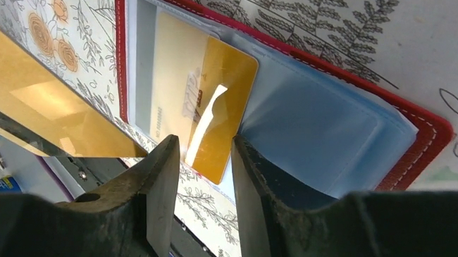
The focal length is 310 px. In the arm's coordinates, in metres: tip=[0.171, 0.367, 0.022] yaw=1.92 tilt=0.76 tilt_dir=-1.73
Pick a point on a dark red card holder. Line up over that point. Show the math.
Dark red card holder: pixel (435, 134)
Going straight down, the gripper lands at: (216, 132)
Error right in the image ≈ 0.083 m
Error up in the image ≈ 0.033 m
Image right, in the arm's axes = (cos(yaw), sin(yaw)) = (cos(1.92), sin(1.92)) = (-0.342, 0.940)
Image up, in the arm's axes = (-sin(yaw), cos(yaw)) = (-0.940, -0.342)
Move = error right × image right + error up × image up = 0.083 × (-0.342, 0.940) + 0.033 × (-0.940, -0.342) = (-0.059, 0.067) m
New position = tip + move = (0.171, 0.367) + (-0.059, 0.067) = (0.112, 0.434) m
Distance to move = √((-0.059)² + 0.067²) = 0.089 m
Already lined up (within 0.02 m)? 0.089 ≥ 0.02, so no
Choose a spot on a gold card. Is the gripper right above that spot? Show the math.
Gold card: pixel (204, 71)
Going straight down, the gripper lands at: (216, 132)
Error right in the image ≈ -0.006 m
Error up in the image ≈ 0.032 m
Image right, in the arm's axes = (cos(yaw), sin(yaw)) = (cos(1.92), sin(1.92)) = (-0.342, 0.940)
Image up, in the arm's axes = (-sin(yaw), cos(yaw)) = (-0.940, -0.342)
Move = error right × image right + error up × image up = -0.006 × (-0.342, 0.940) + 0.032 × (-0.940, -0.342) = (-0.028, -0.017) m
New position = tip + move = (0.171, 0.367) + (-0.028, -0.017) = (0.143, 0.350) m
Distance to move = √((-0.028)² + (-0.017)²) = 0.033 m
Lined up (within 0.02 m)? 0.033 ≥ 0.02, so no
